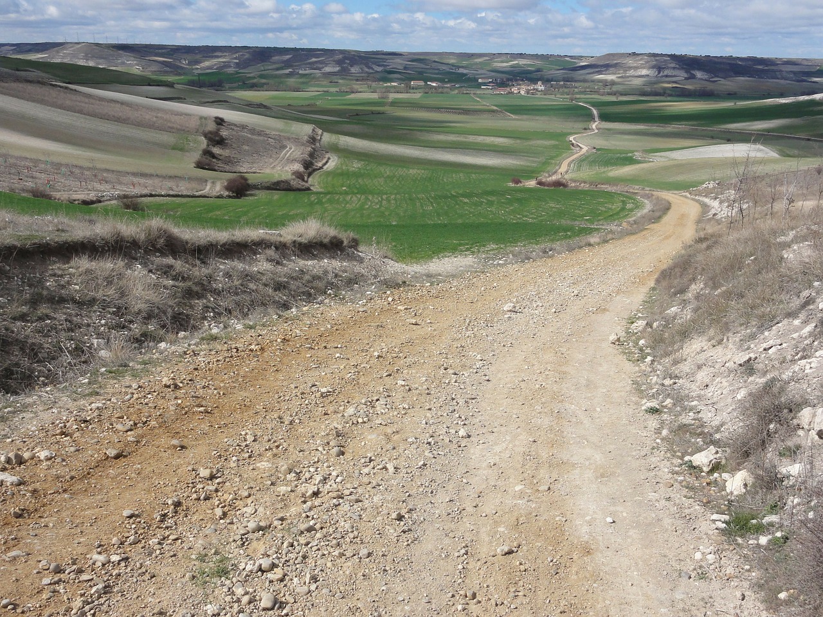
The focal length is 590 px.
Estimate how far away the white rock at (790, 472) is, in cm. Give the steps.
Edge pixels: (780, 475), (805, 467)
Actual size ~ 30.8 cm
Size in the image = sqrt((805 - 780)**2 + (475 - 467)**2) = 26 px
Distance from the camera = focal length * actual size / size in the image = 590 * 30.8 / 26 = 698.9 cm
